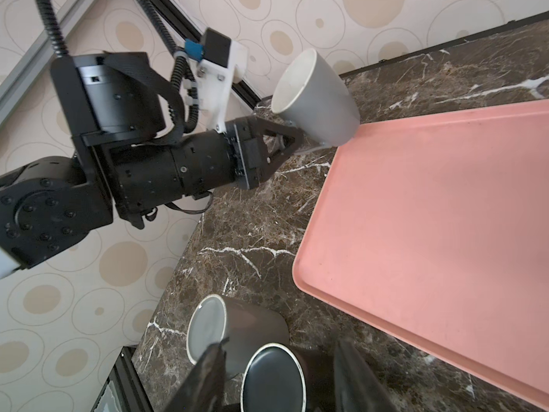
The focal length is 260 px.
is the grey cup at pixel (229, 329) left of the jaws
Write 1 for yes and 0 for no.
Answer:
1
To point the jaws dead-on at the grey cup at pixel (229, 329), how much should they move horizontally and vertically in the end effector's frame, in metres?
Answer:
0.053 m left / 0.160 m down
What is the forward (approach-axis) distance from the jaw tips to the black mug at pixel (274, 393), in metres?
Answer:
0.073 m
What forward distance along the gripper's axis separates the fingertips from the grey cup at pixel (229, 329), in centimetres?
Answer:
14.1 cm
